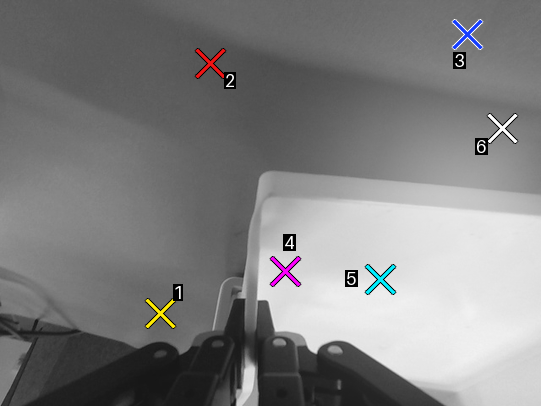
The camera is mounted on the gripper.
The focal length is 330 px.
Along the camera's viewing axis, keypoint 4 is 210 millimeters out.
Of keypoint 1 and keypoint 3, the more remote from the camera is keypoint 1.
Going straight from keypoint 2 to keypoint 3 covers 137 millimeters.
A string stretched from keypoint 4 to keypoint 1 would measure 371 millimeters.
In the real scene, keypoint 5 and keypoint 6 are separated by 120 millimeters, point to point.
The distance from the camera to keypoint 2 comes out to 191 millimeters.
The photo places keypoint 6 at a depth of 201 millimeters.
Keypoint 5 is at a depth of 211 millimeters.
